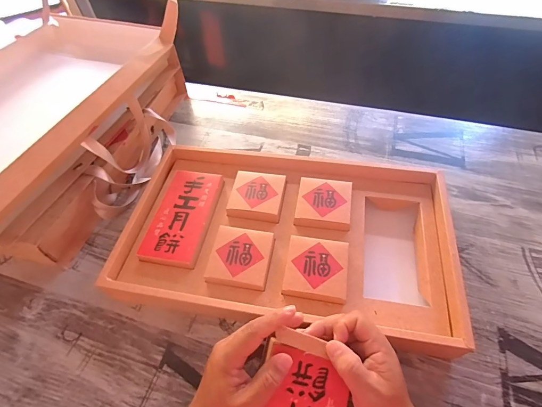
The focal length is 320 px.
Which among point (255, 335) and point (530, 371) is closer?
point (255, 335)

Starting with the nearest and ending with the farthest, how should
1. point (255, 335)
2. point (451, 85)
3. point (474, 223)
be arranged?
point (255, 335), point (474, 223), point (451, 85)

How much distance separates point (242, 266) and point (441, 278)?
274 mm

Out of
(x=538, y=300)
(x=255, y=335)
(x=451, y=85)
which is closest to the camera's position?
(x=255, y=335)

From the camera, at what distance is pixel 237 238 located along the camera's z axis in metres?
0.47

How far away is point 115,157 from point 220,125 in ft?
0.76

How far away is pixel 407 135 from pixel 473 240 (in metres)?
0.25

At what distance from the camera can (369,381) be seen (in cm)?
29.7

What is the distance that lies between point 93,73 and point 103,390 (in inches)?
23.36

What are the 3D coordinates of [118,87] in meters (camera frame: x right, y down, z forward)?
(-0.245, -0.187, 0.511)

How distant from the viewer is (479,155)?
0.61 meters

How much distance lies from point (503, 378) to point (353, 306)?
198 millimetres

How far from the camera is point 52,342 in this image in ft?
1.48

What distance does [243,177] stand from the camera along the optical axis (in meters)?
0.55

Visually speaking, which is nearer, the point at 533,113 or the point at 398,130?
the point at 398,130

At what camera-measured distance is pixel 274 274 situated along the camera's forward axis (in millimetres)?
457

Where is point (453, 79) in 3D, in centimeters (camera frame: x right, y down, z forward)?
(70.5, -48.1, 122.7)

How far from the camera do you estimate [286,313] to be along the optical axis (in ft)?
1.07

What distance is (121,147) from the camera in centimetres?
61.4

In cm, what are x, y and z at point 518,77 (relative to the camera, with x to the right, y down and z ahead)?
(82.1, -41.8, 105.3)

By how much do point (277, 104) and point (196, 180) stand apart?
0.32 m

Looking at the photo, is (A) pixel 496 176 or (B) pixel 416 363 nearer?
(B) pixel 416 363

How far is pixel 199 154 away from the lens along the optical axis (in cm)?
59.1
